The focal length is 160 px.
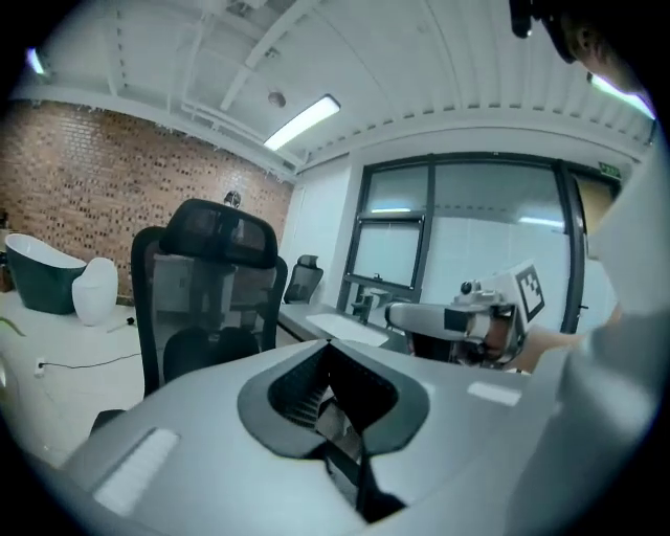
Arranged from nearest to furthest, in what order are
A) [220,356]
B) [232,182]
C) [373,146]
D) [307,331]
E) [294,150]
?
[220,356]
[307,331]
[373,146]
[232,182]
[294,150]

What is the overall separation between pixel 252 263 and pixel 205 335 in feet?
0.931

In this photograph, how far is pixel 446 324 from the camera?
0.130 meters

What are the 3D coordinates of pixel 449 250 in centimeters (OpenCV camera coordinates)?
(124.9, -15.7, 142.1)

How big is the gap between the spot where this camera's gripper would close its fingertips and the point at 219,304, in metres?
0.493

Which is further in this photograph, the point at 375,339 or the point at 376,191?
the point at 376,191

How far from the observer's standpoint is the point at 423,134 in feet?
4.341

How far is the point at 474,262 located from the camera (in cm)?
124.2

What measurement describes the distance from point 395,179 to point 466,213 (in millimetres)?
1027

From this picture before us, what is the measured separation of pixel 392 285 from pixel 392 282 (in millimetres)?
69

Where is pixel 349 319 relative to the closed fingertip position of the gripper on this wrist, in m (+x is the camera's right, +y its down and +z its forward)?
(0.115, 0.296, 0.874)

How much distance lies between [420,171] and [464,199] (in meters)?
0.681

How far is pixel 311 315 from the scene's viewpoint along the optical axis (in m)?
0.926

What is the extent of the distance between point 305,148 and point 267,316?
9.339 ft

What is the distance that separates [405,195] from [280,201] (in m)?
2.120

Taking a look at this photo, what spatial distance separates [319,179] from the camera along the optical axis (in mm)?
2429

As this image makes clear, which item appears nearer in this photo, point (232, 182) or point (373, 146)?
point (373, 146)

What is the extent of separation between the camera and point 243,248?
0.472m

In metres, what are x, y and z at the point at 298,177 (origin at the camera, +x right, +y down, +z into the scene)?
(-0.599, -1.704, 2.786)

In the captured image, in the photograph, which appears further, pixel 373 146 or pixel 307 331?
pixel 373 146

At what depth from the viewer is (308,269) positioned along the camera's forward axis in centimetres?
200.9

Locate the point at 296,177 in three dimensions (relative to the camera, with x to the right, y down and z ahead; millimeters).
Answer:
(-630, -1677, 2740)

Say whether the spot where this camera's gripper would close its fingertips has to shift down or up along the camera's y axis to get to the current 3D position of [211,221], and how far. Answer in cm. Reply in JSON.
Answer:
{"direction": "up", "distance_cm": 18.1}

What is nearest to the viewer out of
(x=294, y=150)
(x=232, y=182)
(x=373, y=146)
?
(x=373, y=146)

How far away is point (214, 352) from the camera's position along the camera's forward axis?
0.410 meters

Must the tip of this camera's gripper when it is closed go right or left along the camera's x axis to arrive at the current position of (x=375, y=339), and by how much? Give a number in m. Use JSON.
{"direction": "right", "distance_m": 0.221}

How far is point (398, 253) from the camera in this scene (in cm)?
177.1
